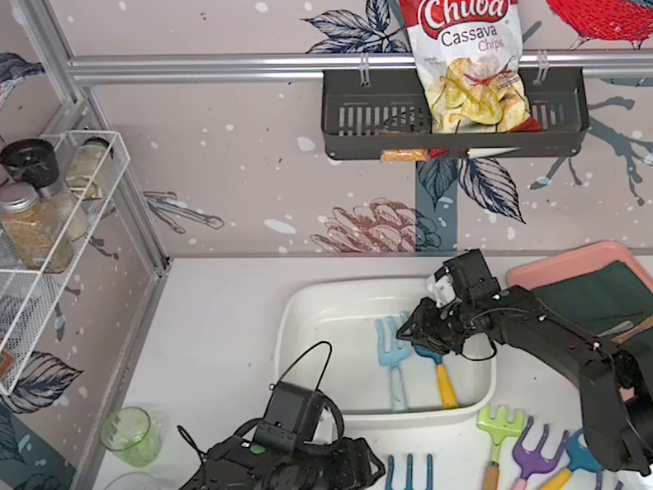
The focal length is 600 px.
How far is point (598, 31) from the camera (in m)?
0.954
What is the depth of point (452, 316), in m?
0.948
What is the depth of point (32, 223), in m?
0.724
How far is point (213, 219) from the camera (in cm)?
121.6
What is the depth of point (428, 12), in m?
0.825
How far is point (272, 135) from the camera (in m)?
1.080
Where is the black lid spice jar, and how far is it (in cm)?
(33, 162), 74.5 cm
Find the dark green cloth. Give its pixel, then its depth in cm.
(613, 289), 116.4 cm
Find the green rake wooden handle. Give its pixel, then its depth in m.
(499, 427), 0.977 m
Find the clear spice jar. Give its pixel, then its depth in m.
(87, 168), 0.866 m
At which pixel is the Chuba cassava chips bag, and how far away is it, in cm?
(464, 19), 82.9 cm
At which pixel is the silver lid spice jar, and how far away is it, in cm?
(33, 228), 72.8 cm
